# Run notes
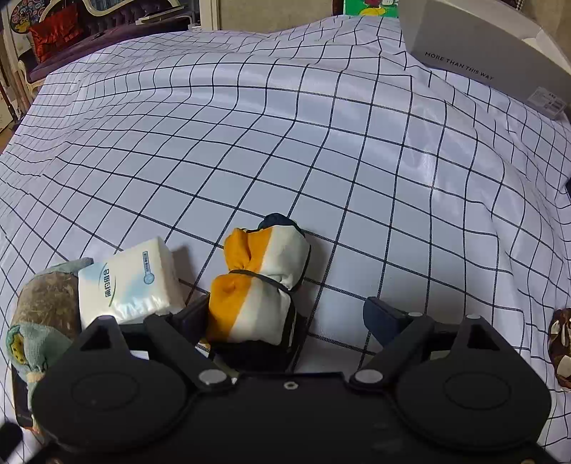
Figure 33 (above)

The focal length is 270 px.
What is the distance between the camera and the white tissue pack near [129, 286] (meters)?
~0.137 m.

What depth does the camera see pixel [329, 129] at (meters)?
~0.268 m.

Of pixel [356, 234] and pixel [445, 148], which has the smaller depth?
Pixel [356, 234].

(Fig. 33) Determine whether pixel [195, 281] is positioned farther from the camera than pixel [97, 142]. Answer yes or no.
No.

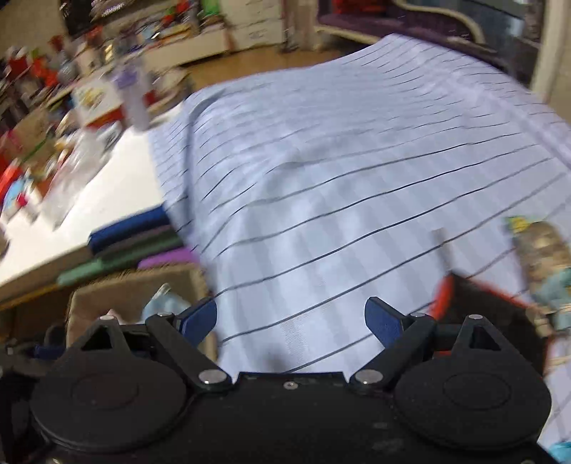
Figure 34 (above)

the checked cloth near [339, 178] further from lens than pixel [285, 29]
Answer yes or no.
No.

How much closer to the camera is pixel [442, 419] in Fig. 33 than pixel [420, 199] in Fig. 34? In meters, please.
0.214 m.

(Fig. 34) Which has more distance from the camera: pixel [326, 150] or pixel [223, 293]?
Pixel [326, 150].

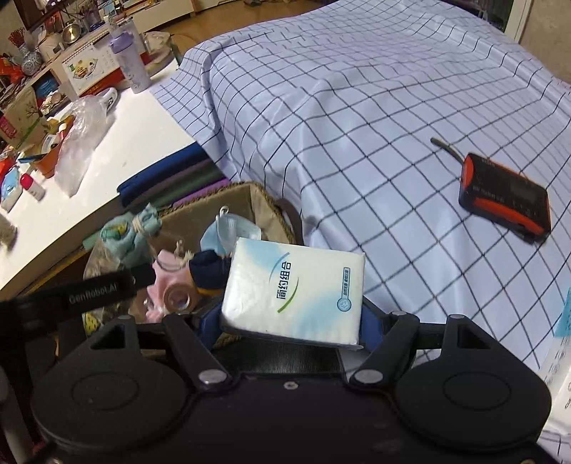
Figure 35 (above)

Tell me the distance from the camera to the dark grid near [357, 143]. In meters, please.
~0.286 m.

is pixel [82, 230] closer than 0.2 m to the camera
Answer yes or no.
No.

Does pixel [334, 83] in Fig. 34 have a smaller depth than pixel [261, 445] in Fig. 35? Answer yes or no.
No.

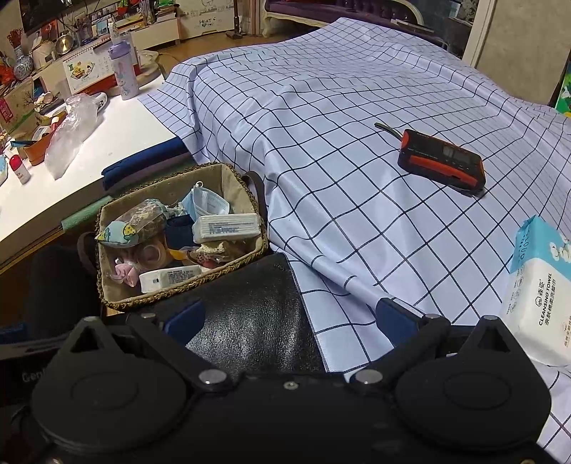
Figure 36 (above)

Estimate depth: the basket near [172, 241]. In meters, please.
~0.339 m.

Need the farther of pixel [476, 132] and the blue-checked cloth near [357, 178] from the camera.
Pixel [476, 132].

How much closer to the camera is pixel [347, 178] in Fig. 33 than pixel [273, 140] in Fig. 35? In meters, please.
0.090 m.

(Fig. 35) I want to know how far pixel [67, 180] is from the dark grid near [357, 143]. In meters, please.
~0.573 m.

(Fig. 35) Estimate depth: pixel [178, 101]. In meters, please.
~0.511 m.

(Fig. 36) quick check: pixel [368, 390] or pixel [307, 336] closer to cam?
Pixel [368, 390].

